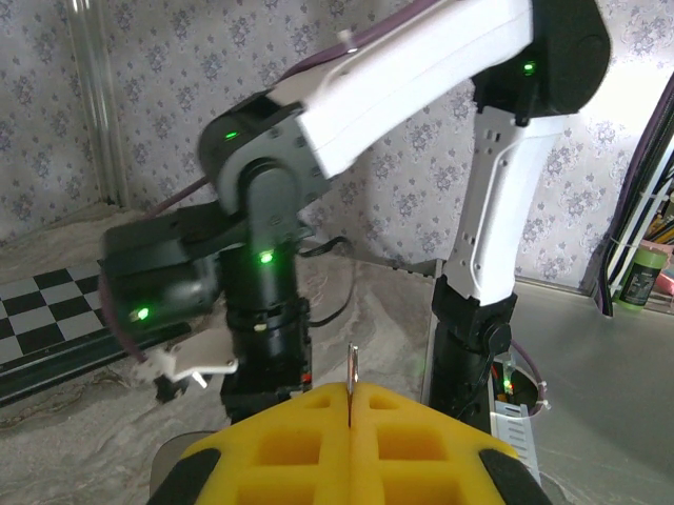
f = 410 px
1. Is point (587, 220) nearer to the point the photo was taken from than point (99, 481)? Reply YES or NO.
NO
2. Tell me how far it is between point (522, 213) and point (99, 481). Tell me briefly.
Around 18 inches.
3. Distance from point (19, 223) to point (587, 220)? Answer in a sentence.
I'd say 40 inches.
